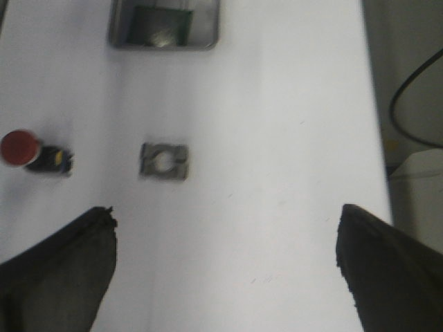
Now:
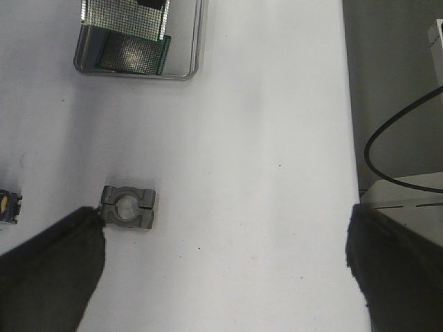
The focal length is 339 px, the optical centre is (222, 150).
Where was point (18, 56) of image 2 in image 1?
[60, 38]
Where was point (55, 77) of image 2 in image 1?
[93, 54]
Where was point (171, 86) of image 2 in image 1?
[196, 54]
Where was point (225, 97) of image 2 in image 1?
[246, 61]
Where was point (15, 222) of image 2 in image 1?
[68, 175]
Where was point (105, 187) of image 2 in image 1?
[143, 145]
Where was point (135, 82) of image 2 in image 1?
[163, 53]
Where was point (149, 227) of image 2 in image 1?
[185, 178]
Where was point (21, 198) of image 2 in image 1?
[72, 158]
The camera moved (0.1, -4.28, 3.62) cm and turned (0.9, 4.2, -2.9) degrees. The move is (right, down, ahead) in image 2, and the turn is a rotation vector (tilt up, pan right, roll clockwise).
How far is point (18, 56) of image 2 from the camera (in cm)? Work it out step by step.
In image 1: (60, 38)
Lens distortion: small
Corrected for the turn = (60, 38) rotated by (-0.9, -4.2, 2.9) degrees = (35, 31)
Disparity in y = 31 - 56 = -25 px
Pixels from centre = 31 - 150 = -119 px
Depth = (focal length * move down - pixels from centre * move ahead) / disparity = (339 * (-4.28) - (-119) * 3.62) / (-25) = (-1450.92 - (-430.78)) / (-25) = -1020.14 / (-25) = 40.8 cm
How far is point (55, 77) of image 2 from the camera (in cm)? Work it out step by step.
In image 1: (93, 54)
Lens distortion: small
Corrected for the turn = (93, 54) rotated by (-0.9, -4.2, 2.9) degrees = (69, 50)
Disparity in y = 50 - 77 = -27 px
Pixels from centre = 50 - 150 = -100 px
Depth = (focal length * move down - pixels from centre * move ahead) / disparity = (339 * (-4.28) - (-100) * 3.62) / (-27) = (-1450.92 - (-362)) / (-27) = -1088.92 / (-27) = 40.3 cm
